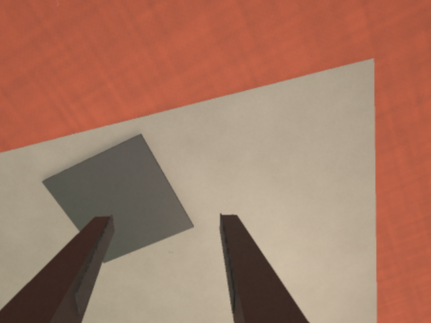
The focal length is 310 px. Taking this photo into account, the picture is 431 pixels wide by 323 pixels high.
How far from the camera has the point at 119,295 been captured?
0.24m

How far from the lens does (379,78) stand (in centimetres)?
18.8

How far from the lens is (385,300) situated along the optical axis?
0.25 meters

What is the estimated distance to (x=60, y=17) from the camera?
0.17 m

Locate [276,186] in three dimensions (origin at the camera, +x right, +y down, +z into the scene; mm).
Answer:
(40, 17, 209)

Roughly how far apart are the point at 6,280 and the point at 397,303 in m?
0.31

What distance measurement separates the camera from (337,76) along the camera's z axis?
0.19 meters

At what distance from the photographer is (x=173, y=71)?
0.591 ft

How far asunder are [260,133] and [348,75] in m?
0.06

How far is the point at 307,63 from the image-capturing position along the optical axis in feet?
0.60

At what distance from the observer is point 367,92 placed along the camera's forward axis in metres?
0.19

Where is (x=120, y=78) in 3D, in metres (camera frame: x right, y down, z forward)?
(-0.055, -0.047, 0.180)

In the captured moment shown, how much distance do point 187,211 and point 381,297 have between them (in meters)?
0.17

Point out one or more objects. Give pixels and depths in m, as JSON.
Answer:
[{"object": "tile", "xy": [122, 195], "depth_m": 0.203}]
